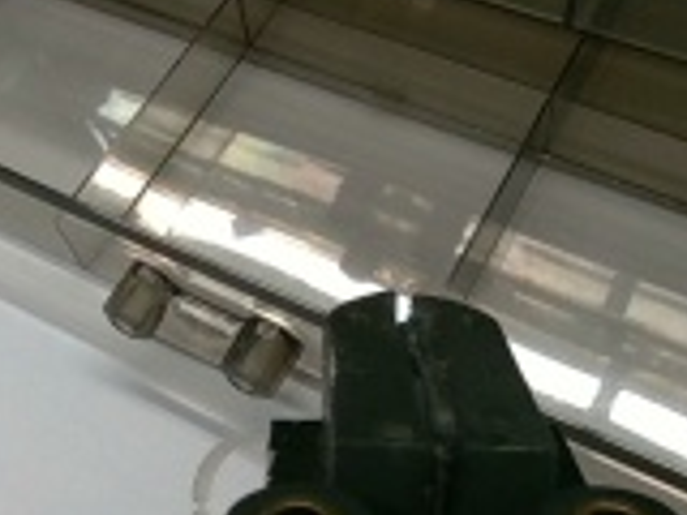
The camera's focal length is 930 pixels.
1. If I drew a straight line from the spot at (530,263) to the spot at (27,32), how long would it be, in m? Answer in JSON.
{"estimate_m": 0.135}
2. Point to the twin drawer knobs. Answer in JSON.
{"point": [199, 328]}
